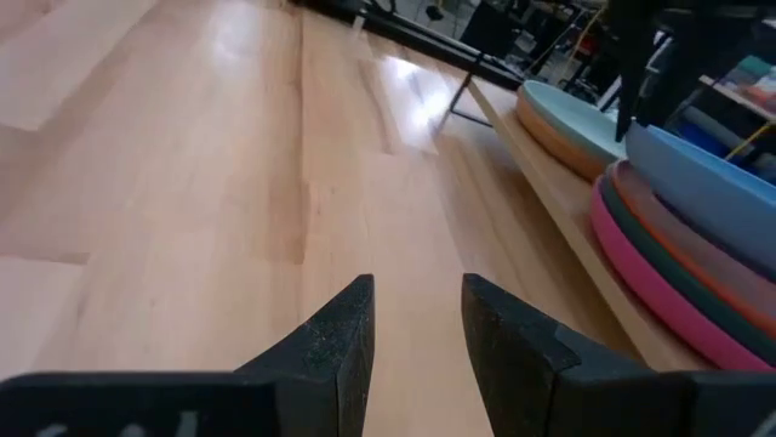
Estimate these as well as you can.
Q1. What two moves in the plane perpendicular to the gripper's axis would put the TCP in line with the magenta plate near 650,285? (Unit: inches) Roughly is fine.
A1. Right by 5in, down by 2in

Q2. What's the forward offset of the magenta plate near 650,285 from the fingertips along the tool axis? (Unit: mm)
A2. 99mm

